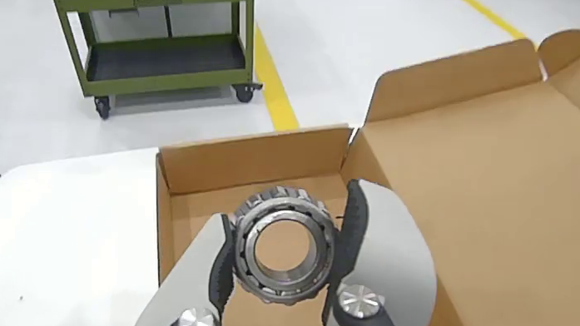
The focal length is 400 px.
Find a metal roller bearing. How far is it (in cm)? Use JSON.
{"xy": [280, 203], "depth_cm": 12.8}
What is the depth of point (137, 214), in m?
0.44
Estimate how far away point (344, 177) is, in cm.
45.2
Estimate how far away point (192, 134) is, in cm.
145.9
